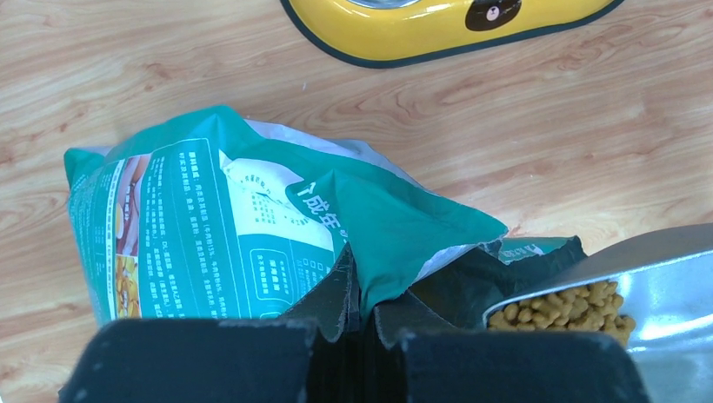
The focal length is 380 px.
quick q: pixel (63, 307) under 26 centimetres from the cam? No
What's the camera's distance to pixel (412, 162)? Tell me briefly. Depth: 38.9 centimetres.
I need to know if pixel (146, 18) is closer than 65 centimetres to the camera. Yes
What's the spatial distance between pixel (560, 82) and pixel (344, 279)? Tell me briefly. 37.6 centimetres or so.
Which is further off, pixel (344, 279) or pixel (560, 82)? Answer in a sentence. Pixel (560, 82) is further.
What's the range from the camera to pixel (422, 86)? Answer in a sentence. Its depth is about 38.0 centimetres.
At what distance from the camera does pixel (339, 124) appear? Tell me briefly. Close to 38.5 centimetres.
